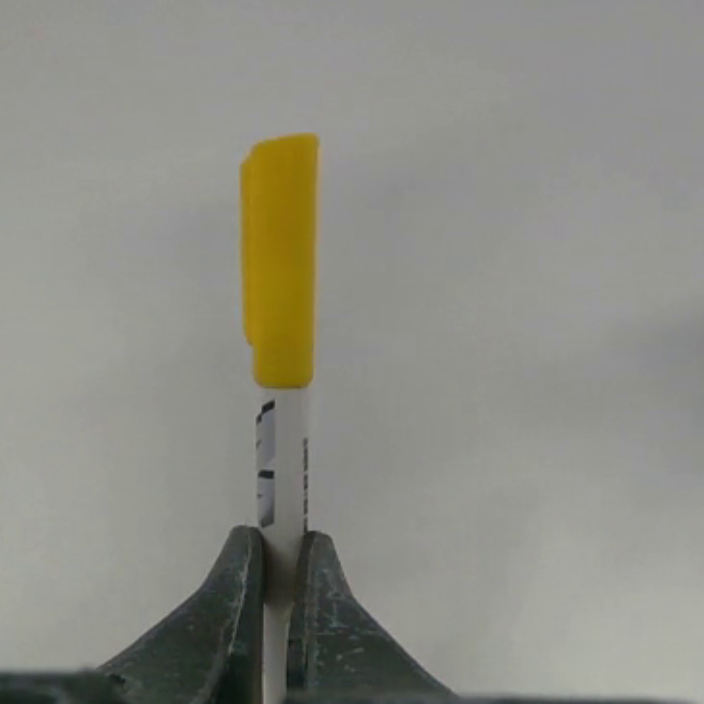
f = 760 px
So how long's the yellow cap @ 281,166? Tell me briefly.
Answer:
I make the yellow cap @ 281,166 about 41mm.
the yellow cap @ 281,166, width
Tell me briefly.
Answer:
My estimate is 12mm.
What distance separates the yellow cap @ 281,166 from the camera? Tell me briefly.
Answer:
About 122mm.
